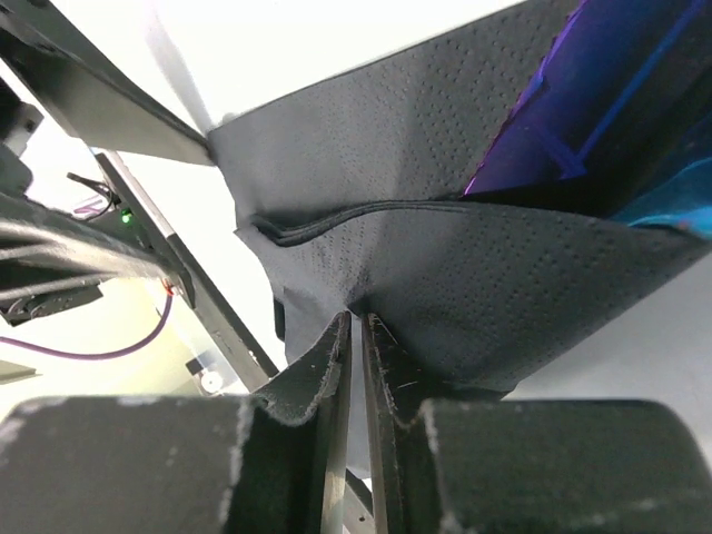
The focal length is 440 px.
> Cropping in from just one edge, from which edge, bottom or top, would the purple utensil at 557,89 survive longer than the blue utensil at 681,215?
Bottom
> If a person looks straight into the lens, is the purple utensil at 557,89 on their left side relative to the blue utensil at 681,215?
No
> Cropping in from just one edge, from which edge, bottom or top, would the blue utensil at 681,215 survive longer than the purple utensil at 557,89?
Top
> If the blue utensil at 681,215 stays put and the purple utensil at 557,89 is nudged so they separate, which way is the purple utensil at 557,89 nudged, right or left, as the camera sees it?
Left
